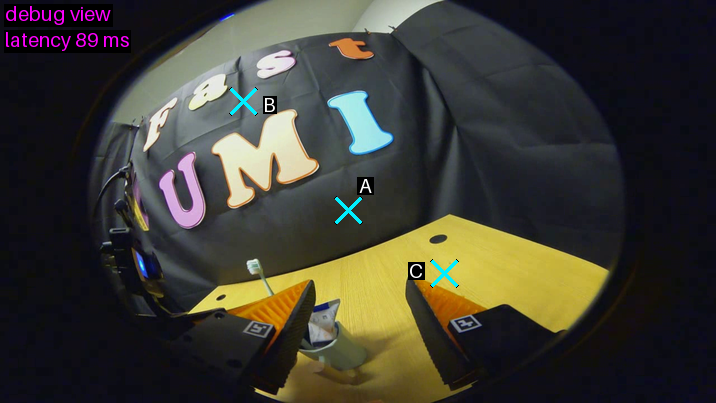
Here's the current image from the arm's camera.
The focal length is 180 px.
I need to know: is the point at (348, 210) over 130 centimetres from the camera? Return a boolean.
false
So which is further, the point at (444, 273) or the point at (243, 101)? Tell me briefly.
Looks like the point at (243, 101).
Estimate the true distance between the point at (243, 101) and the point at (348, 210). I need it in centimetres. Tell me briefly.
61.9 centimetres or so.
